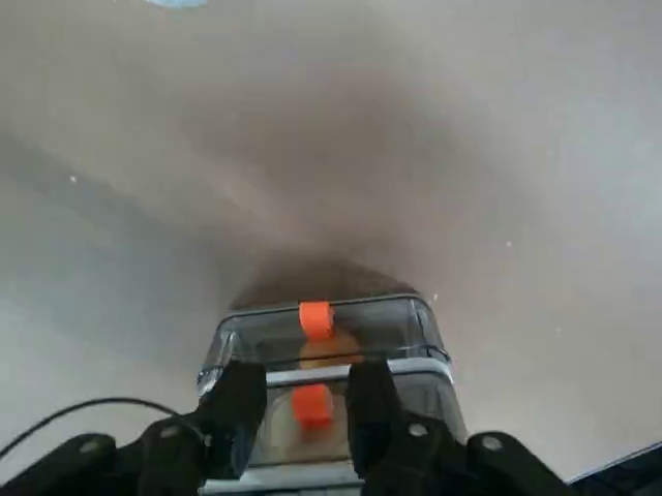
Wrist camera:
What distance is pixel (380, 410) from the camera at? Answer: about 10.8cm
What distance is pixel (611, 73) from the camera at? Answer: about 16.8cm
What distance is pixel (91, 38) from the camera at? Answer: about 16.1cm
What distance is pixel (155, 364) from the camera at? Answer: about 27.3cm
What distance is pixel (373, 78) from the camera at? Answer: about 17.0cm
